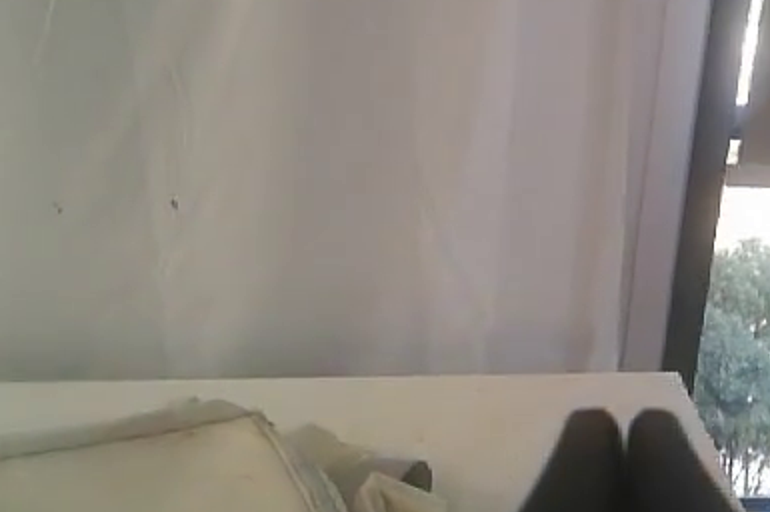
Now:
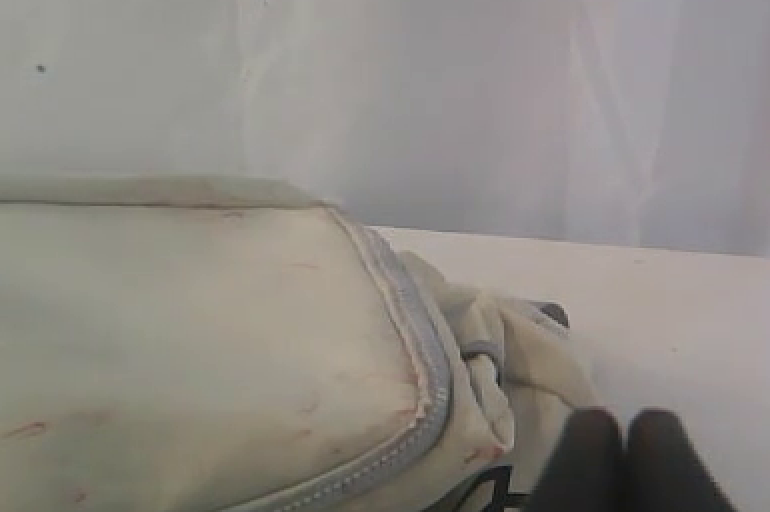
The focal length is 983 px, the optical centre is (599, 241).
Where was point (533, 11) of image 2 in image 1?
[391, 201]
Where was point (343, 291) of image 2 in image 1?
[276, 493]
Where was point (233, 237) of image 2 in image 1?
[192, 452]
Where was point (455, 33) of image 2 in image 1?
[330, 222]
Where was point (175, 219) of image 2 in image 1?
[148, 441]
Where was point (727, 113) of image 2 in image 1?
[547, 260]
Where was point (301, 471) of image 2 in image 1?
out of view
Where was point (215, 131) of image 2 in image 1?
[137, 309]
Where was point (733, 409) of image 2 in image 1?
out of view
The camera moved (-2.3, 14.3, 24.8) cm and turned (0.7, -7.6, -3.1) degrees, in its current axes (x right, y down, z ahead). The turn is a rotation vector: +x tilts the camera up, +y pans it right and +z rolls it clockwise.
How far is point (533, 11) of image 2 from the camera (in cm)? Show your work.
Same point in image 1: (391, 201)
Lens distortion: small
Corrected for the turn = (391, 201) rotated by (-0.7, 7.6, 3.1) degrees = (526, 206)
Shift in y = 206 − 11 = 195 px
Pixels from centre = 206 − 241 = -35 px
Depth = (focal length × move down − pixels from centre × move ahead) / shift = (983 × 14.3 − (-35) × 24.8) / 195 = (14056.9 − (-868)) / 195 = 14924.9 / 195 = 76.5 cm
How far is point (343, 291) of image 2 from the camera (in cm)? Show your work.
Same point in image 1: (276, 493)
Lens distortion: small
Corrected for the turn = (276, 493) rotated by (-0.7, 7.6, 3.1) degrees = (402, 483)
Shift in y = 483 − 291 = 192 px
Pixels from centre = 483 − 241 = 242 px
Depth = (focal length × move down − pixels from centre × move ahead) / shift = (983 × 14.3 − 242 × 24.8) / 192 = (14056.9 − 6001.6) / 192 = 8055.3 / 192 = 42.0 cm
